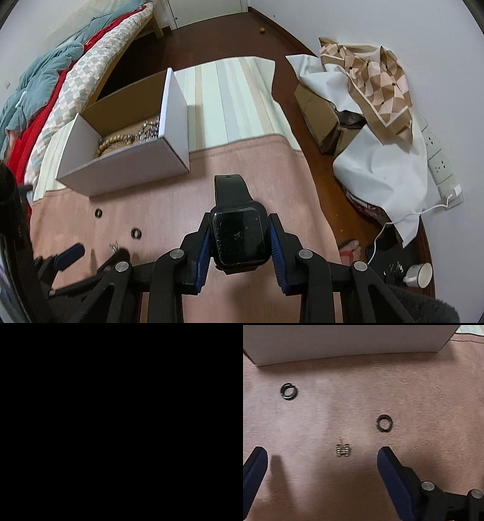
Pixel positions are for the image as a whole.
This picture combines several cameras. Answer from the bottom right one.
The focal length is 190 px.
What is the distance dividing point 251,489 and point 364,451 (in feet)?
0.28

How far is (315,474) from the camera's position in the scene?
12.9 cm

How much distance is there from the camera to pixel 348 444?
13.7cm

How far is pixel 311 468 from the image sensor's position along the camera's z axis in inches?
5.09

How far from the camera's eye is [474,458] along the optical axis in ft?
0.50

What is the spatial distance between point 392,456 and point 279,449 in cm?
8.2

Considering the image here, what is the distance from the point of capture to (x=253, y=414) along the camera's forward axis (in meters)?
0.13

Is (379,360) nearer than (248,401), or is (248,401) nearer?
(248,401)

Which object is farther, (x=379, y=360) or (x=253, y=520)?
(x=379, y=360)

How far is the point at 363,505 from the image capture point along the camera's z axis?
0.427ft

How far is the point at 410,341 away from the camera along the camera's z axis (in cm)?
14.3

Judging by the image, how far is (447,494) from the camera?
0.265 feet

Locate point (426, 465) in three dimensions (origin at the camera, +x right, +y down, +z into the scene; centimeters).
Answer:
(5.3, 3.5, 14.4)

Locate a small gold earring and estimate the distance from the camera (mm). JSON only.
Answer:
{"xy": [343, 450], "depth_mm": 136}

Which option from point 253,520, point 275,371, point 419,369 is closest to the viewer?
point 253,520

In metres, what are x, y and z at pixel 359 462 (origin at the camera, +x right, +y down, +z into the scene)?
(-0.002, 0.029, 0.136)

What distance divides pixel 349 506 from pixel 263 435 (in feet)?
0.28

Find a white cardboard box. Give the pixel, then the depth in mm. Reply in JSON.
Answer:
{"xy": [344, 337], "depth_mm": 123}

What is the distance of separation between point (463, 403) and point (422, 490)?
4.61 inches
